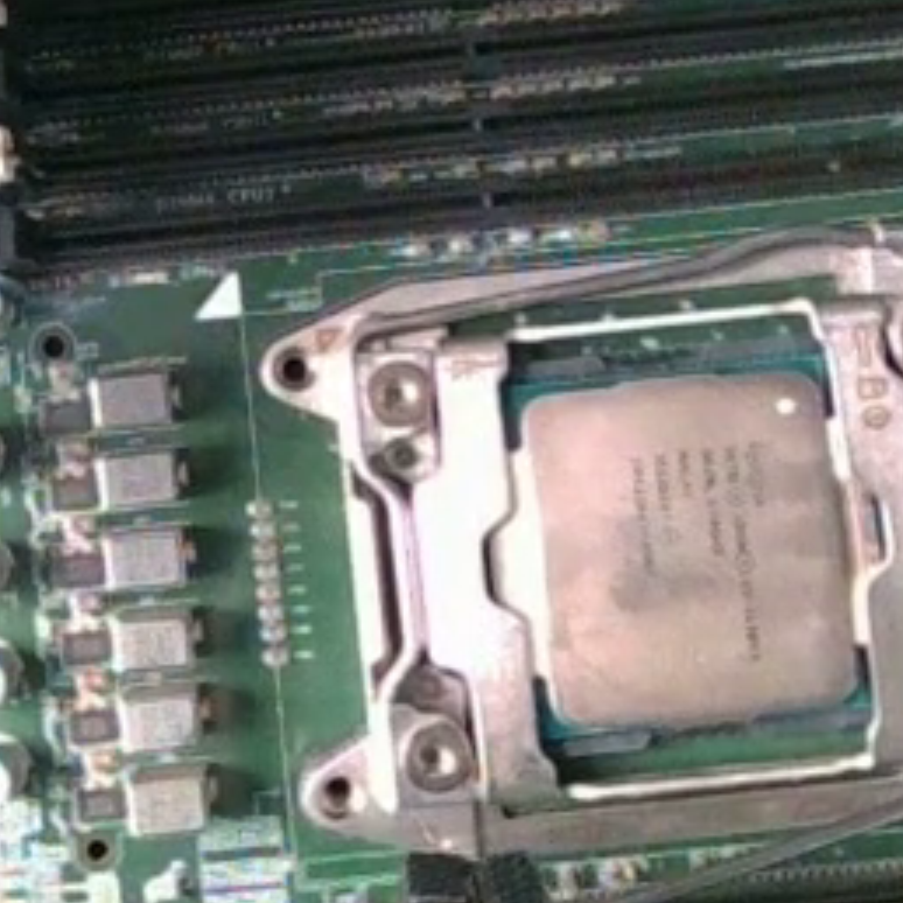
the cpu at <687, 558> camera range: 17.5 centimeters
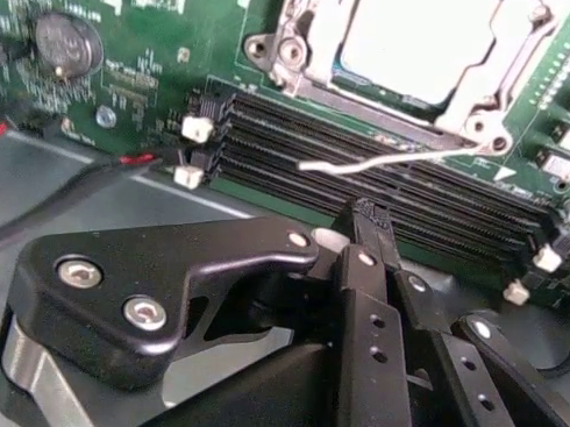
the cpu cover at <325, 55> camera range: 15.3 centimeters
